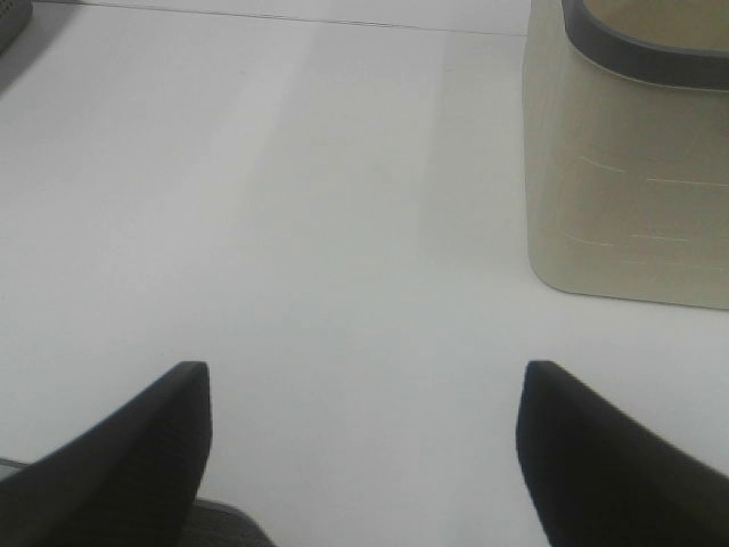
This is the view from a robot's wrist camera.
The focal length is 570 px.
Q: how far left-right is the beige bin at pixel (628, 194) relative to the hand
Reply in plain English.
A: 161 millimeters to the right to line up with the beige bin at pixel (628, 194).
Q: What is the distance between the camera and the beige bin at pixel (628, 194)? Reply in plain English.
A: The beige bin at pixel (628, 194) sits about 340 millimeters away.
